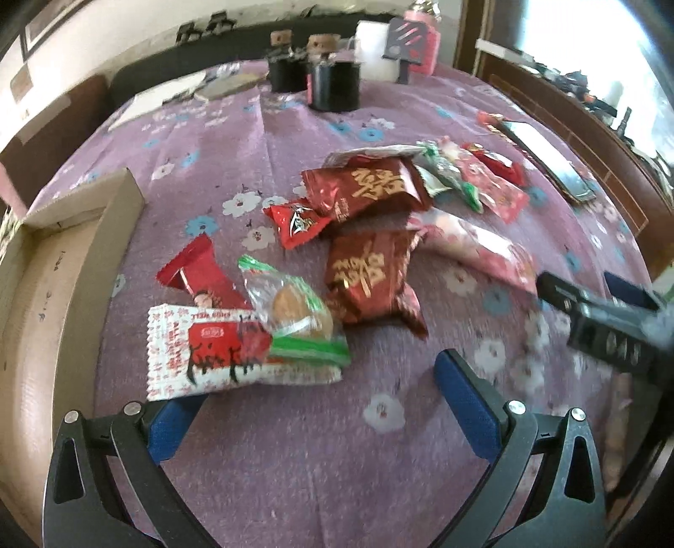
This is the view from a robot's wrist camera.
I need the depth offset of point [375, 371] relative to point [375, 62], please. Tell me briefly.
That's about -17.4 centimetres.
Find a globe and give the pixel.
I don't see a globe.
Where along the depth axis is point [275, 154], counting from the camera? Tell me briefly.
The camera is 19.3 centimetres from point [275, 154].
